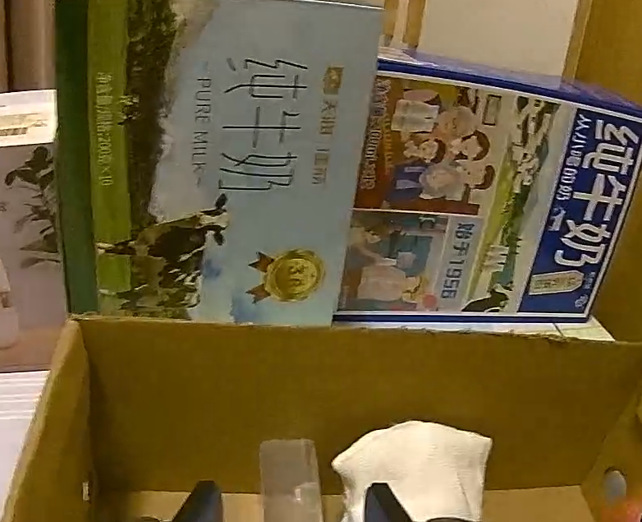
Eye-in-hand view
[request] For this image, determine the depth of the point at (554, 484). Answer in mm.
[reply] Roughly 391 millimeters.
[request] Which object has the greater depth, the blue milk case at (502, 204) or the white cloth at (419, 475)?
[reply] The blue milk case.
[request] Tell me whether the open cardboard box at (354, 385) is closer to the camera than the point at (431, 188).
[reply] Yes.
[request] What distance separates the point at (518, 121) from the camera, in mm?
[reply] Roughly 478 millimeters.
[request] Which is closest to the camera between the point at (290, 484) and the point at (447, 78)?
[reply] The point at (290, 484).
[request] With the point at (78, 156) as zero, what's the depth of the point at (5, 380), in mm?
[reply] Roughly 54 millimeters.
